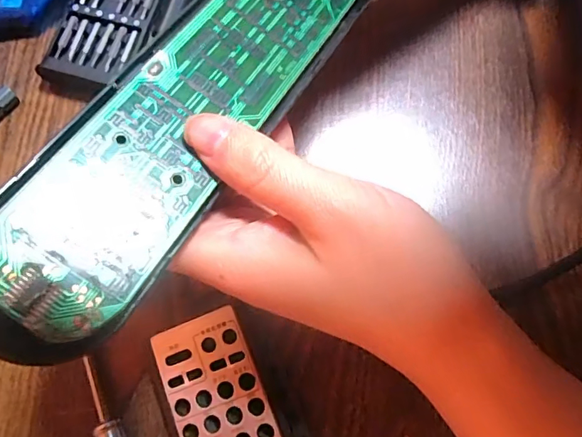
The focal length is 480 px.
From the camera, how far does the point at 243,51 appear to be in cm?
16.5

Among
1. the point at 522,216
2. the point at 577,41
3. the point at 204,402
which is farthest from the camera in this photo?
the point at 577,41

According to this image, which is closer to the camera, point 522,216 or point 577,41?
point 522,216

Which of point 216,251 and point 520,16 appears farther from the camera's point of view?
point 520,16

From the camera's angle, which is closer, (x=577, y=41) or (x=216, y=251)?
(x=216, y=251)

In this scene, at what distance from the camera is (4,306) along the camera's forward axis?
11.1 cm

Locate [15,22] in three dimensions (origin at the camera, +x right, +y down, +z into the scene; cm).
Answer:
(-15.2, -10.7, 25.3)

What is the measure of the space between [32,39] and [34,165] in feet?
0.574

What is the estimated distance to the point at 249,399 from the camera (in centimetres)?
20.1

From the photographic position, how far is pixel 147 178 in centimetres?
13.7

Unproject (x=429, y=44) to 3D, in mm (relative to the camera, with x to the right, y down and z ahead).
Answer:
(76, -98, 274)

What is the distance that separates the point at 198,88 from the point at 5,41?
177 millimetres

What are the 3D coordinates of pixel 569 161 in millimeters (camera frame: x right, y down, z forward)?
(142, -29, 257)

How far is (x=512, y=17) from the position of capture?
11.01 inches

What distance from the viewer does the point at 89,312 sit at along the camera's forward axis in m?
0.118

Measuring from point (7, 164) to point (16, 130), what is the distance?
0.019m

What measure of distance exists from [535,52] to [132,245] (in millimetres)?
252

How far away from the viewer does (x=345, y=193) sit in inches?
5.31

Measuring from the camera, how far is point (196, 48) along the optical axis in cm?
15.8

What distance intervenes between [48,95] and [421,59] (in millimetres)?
205

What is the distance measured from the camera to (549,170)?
0.256 metres

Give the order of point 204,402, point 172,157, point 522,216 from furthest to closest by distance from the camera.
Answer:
point 522,216 → point 204,402 → point 172,157
